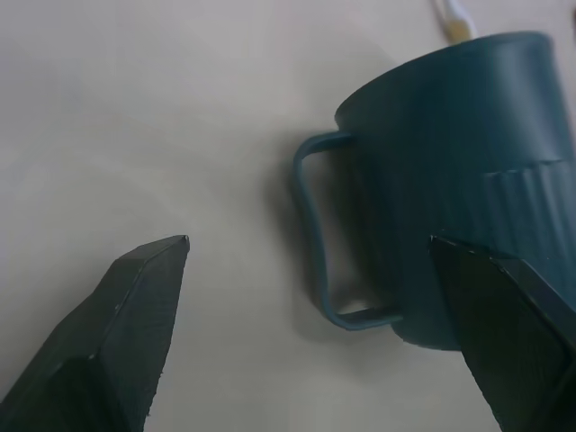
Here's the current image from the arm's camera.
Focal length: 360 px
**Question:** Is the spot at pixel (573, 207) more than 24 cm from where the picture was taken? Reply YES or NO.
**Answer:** NO

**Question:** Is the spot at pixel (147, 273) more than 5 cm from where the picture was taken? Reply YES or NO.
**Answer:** YES

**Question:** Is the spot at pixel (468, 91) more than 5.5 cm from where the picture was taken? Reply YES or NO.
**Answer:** YES

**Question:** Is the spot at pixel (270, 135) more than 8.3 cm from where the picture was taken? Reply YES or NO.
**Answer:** YES

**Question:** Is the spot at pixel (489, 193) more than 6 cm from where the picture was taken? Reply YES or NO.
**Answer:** YES

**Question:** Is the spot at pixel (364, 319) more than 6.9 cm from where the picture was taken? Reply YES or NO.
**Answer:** YES

